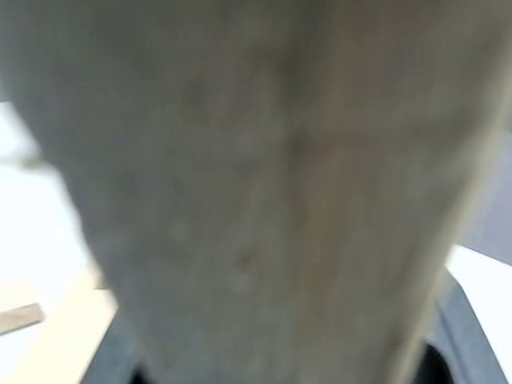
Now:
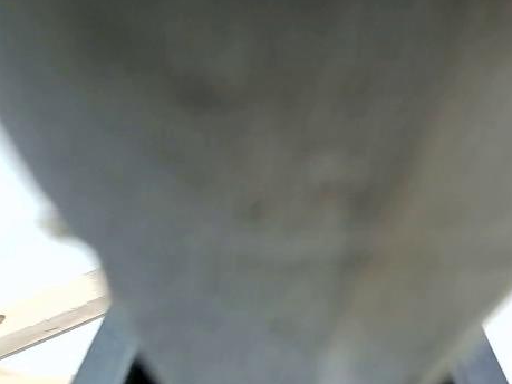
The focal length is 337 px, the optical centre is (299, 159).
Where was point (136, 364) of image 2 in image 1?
on the gripper
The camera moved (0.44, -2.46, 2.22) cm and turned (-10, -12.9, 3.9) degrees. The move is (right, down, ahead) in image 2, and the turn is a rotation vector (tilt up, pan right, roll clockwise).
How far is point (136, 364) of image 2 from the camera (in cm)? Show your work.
Match in image 1: it moves with the camera, so can't triangulate
Estimated depth ≈ 4.6 cm
